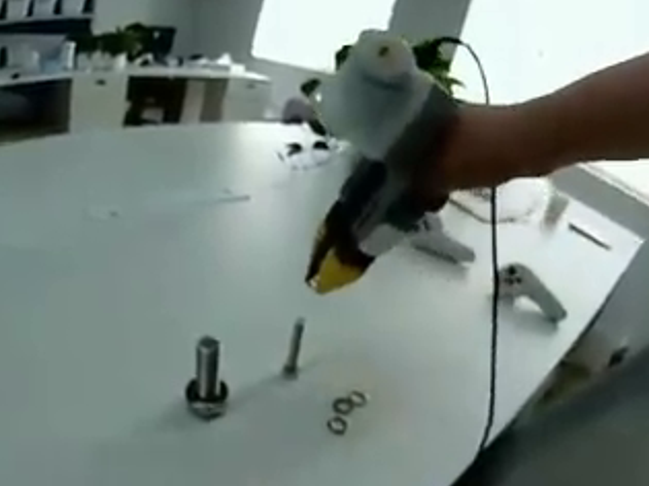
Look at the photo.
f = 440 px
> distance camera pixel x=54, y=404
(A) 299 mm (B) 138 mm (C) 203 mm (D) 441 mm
A
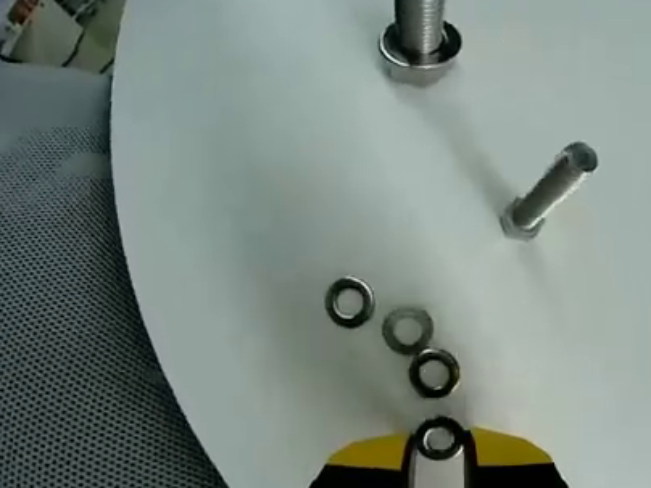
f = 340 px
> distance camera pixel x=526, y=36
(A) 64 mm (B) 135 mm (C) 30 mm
B
